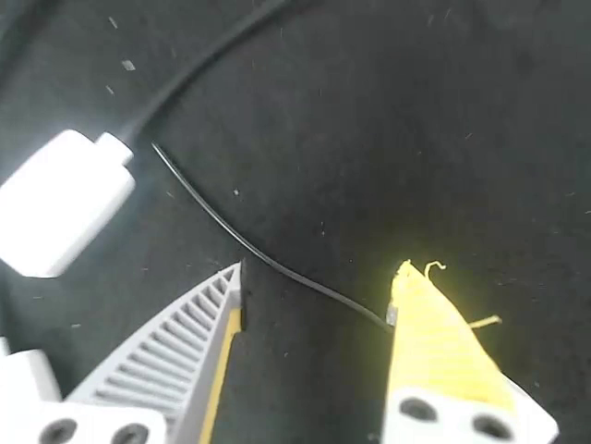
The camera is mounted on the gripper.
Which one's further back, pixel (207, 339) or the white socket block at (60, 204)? The white socket block at (60, 204), I'd say.
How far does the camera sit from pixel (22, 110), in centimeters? Looks like 16.8 cm.
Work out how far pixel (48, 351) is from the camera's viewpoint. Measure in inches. About 6.1 in.
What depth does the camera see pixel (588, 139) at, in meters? Around 0.203 m.
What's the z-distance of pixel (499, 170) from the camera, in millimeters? 193 mm.
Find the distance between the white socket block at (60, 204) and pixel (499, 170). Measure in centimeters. Just about 18.2 cm.
